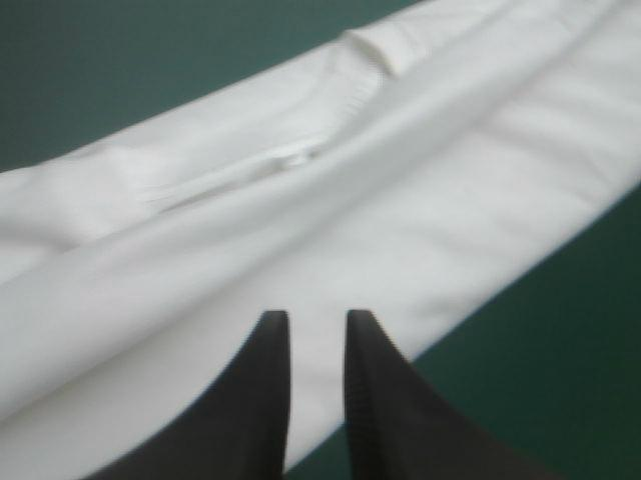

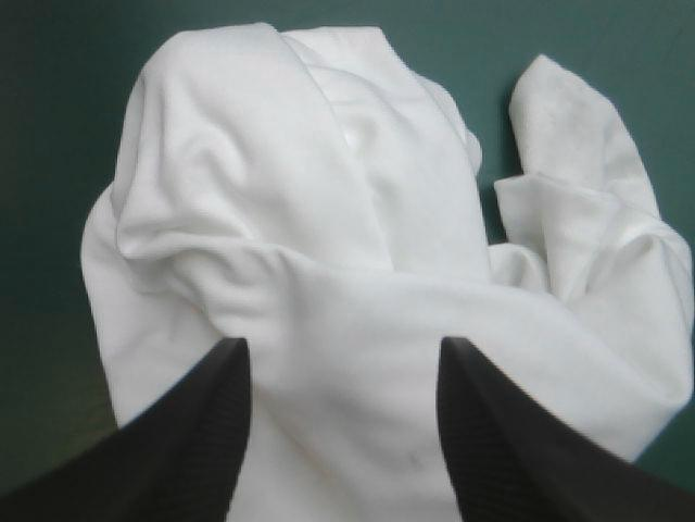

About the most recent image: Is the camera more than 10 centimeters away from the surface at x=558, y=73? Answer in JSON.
{"answer": true}
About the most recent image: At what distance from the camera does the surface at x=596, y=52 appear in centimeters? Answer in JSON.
{"answer_cm": 24.5}
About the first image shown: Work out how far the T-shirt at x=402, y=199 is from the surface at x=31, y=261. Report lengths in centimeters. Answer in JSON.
{"answer_cm": 16.8}
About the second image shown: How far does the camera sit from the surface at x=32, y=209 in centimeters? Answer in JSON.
{"answer_cm": 22.8}
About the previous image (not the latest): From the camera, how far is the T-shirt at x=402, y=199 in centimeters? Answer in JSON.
{"answer_cm": 25.3}
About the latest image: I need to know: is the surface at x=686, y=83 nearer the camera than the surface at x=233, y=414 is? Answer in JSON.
{"answer": false}
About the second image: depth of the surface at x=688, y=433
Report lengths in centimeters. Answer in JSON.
{"answer_cm": 23.9}
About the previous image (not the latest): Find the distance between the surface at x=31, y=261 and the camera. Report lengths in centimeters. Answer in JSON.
{"answer_cm": 19.6}
